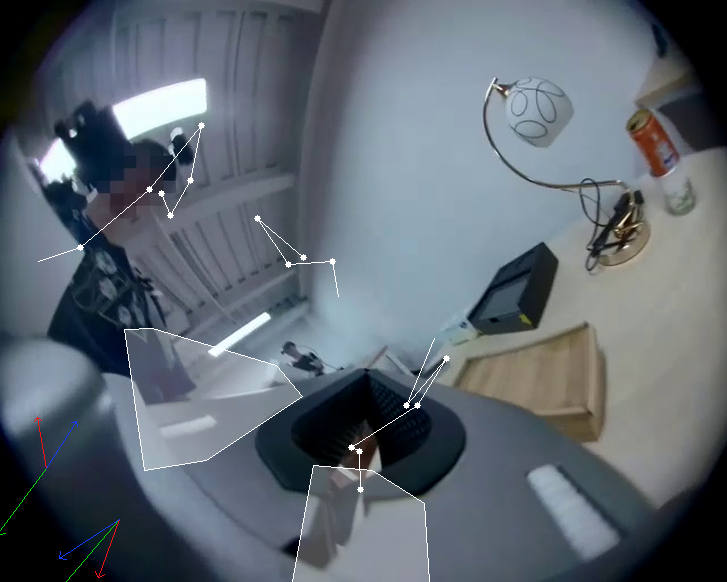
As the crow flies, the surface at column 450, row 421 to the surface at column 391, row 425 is 40 millimeters.
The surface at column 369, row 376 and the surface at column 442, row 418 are 51 millimeters apart.
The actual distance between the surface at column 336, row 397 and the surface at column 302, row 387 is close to 19 millimeters.
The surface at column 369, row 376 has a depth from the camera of 95 millimeters.
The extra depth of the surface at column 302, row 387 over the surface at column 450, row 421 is 29 millimeters.
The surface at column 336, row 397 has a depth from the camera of 74 millimeters.
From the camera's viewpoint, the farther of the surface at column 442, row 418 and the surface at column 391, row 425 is the surface at column 391, row 425.
